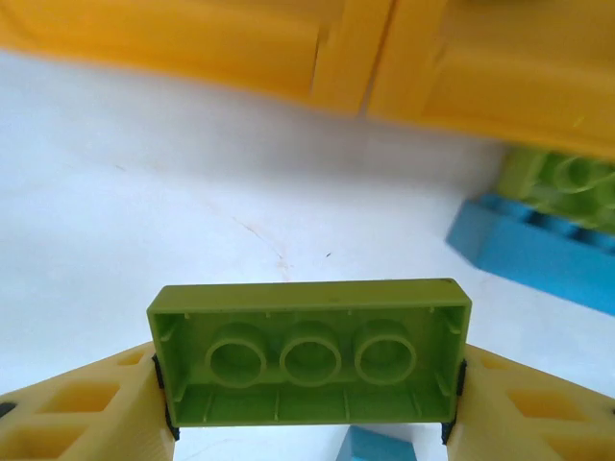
A tight bounding box around the blue lego @ (538,254) must grow to also include the lime green lego @ (309,336). Which side edge has to be pushed outward, the right or left one? Answer: left
Could the gripper sweep through the whole right half of the photo and hit the blue lego @ (538,254)? Answer: yes
